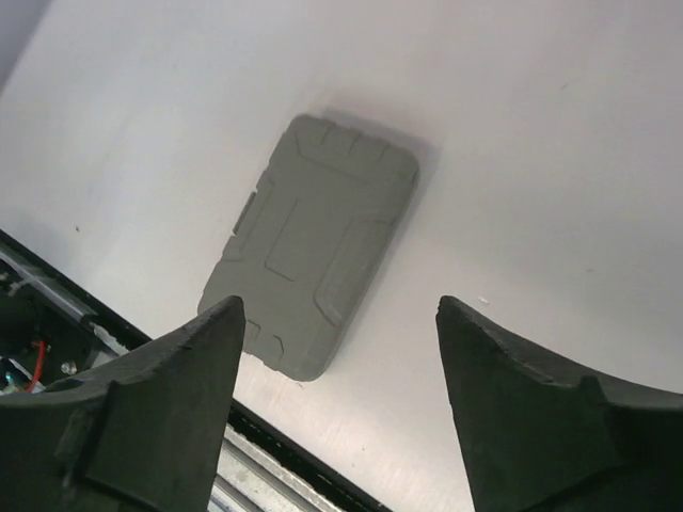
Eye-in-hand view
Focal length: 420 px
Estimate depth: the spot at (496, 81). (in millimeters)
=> 360 millimeters
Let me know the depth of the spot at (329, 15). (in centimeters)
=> 42.2 centimeters
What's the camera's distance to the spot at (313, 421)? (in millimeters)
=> 350 millimeters
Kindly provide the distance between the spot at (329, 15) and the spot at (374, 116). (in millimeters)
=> 129 millimeters
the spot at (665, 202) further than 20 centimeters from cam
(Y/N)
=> Y
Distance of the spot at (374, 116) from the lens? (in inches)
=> 15.2 inches
